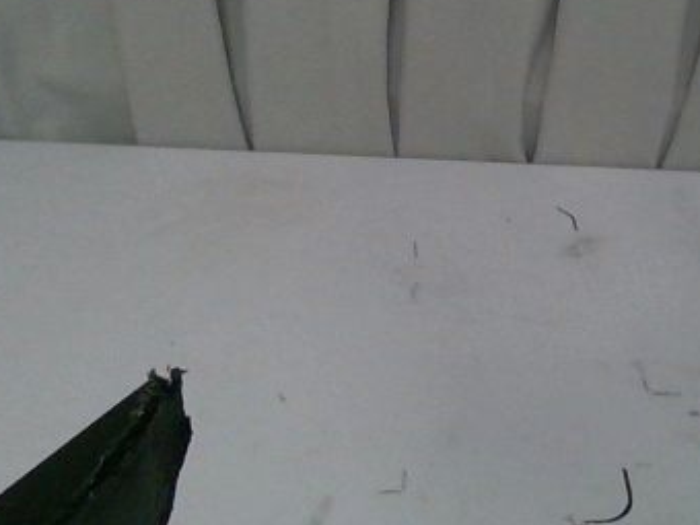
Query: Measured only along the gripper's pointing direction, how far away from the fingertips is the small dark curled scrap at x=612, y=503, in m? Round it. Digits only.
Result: 0.20
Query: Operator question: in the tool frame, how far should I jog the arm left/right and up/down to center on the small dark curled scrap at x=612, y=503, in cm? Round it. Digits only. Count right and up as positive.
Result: [+8, -26]
